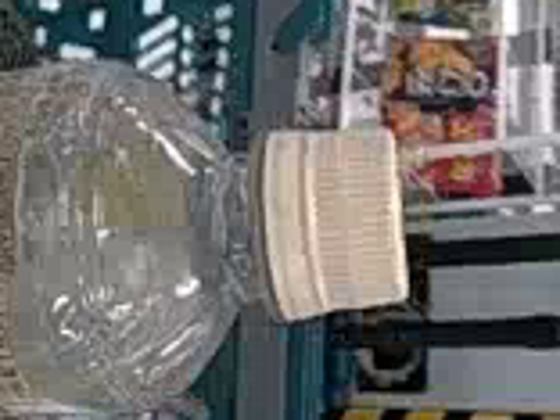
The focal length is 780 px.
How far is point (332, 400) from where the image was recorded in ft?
7.544

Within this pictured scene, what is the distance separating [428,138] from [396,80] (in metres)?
0.132

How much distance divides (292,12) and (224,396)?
199 millimetres

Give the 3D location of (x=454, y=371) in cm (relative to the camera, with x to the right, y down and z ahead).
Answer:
(49.2, 45.6, 215.0)

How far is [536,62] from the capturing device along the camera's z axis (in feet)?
4.638

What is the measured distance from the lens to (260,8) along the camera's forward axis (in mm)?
421

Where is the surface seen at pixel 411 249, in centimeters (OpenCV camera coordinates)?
(24.4, 7.4, 143.0)

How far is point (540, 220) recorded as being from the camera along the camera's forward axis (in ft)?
6.665

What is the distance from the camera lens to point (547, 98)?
1.490m

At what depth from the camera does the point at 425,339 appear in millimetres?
1655

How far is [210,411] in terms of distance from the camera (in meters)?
0.391

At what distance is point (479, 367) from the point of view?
210.5cm

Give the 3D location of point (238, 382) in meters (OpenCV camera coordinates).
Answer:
(-0.020, 0.085, 0.381)

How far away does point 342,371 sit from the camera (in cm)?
231.1

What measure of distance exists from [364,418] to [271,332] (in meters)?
1.942
